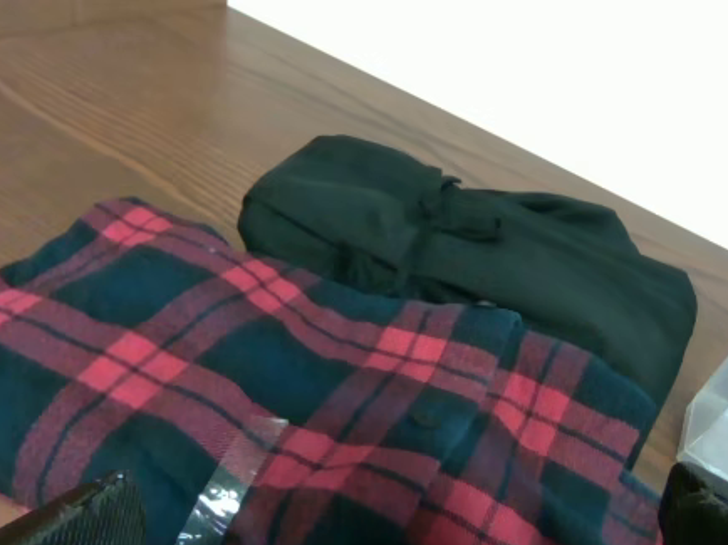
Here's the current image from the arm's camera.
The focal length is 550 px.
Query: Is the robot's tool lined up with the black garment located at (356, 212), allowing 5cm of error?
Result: yes
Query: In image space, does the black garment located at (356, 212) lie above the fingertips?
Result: yes
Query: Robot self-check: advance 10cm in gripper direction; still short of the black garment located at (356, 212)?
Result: yes
